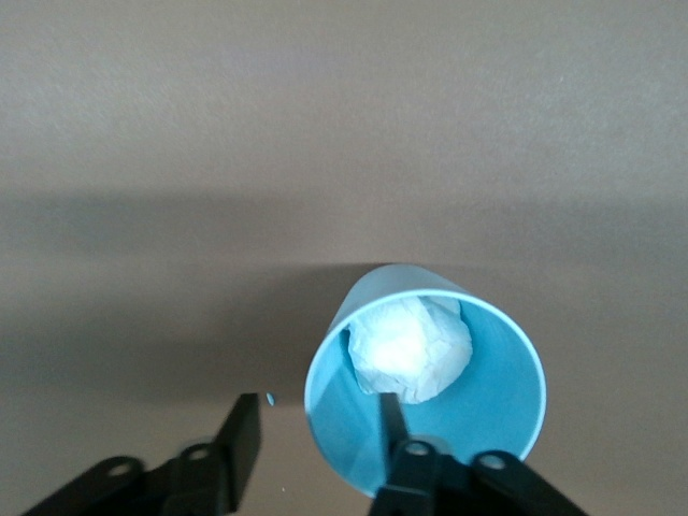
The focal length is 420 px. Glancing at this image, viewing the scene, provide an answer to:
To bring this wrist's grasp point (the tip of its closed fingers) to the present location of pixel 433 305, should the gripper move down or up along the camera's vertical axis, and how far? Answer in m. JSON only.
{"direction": "up", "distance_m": 0.039}

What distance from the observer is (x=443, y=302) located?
18.9 cm

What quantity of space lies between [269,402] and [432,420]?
0.303 feet

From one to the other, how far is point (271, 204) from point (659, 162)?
0.602 ft

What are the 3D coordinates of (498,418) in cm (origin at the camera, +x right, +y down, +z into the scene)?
(5.4, 5.7, 14.8)

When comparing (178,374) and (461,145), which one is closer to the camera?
(461,145)

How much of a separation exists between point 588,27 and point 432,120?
0.078 metres

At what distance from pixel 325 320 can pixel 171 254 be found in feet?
0.275

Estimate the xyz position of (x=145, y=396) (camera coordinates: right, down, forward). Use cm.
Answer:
(-10.9, 7.4, 22.5)

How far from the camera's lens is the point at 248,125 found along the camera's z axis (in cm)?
19.3

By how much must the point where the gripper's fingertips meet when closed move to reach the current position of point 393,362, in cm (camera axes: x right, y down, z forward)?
(3.2, -1.5, 1.7)

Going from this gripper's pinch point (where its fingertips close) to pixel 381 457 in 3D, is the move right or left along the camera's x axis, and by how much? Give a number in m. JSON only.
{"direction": "right", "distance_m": 0.023}

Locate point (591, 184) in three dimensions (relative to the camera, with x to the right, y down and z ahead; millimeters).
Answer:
(116, -36, 195)

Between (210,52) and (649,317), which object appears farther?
(649,317)

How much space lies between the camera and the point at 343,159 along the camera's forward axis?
195 millimetres

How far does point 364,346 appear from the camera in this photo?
0.182 metres

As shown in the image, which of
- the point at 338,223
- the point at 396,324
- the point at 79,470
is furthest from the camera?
the point at 79,470

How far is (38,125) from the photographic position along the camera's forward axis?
7.73 inches

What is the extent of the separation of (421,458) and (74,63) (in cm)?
21.9

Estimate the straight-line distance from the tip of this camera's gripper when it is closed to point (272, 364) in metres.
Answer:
0.061

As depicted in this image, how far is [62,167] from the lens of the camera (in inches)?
7.88

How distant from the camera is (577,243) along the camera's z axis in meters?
0.201

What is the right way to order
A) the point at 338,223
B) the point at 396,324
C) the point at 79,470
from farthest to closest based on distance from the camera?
the point at 79,470 > the point at 338,223 > the point at 396,324

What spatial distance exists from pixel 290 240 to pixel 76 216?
0.107 metres

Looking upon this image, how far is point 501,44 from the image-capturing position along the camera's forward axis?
18.3 centimetres

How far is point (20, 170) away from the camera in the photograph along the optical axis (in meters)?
0.201

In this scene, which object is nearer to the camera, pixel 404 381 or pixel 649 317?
pixel 404 381
